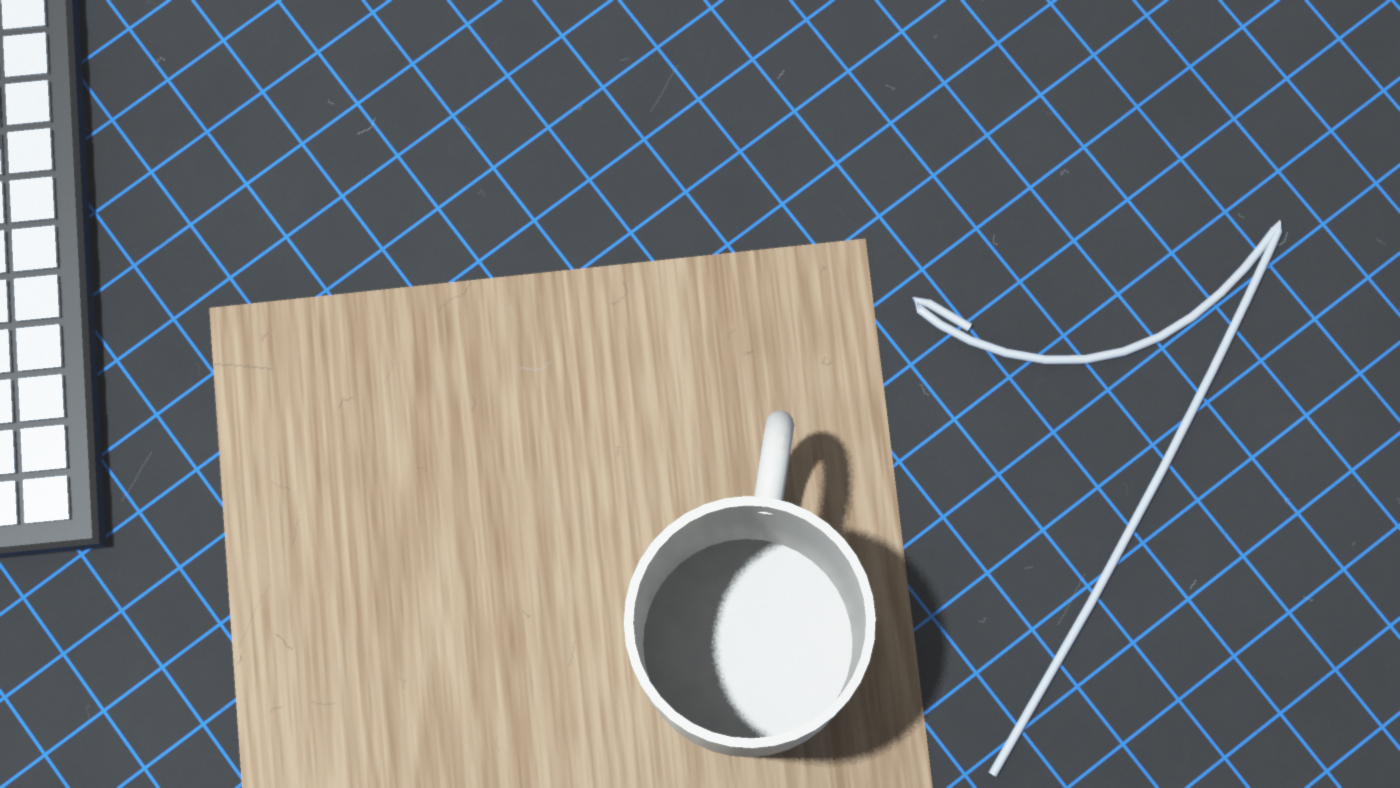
Prompt: How much distance lies between the spot at pixel (1338, 341) and the spot at pixel (34, 429), point to point? (in millimetres)
Response: 486 mm

Prompt: need distance the mug @ (750, 617) to the spot at pixel (41, 395)
(in millimetres)
Response: 274 mm

Prompt: What is the depth value of the mug @ (750, 617)? (in millimetres)
Response: 859 mm

Prompt: Camera distance of the spot at pixel (685, 703)? (in millimetres)
Response: 853 mm

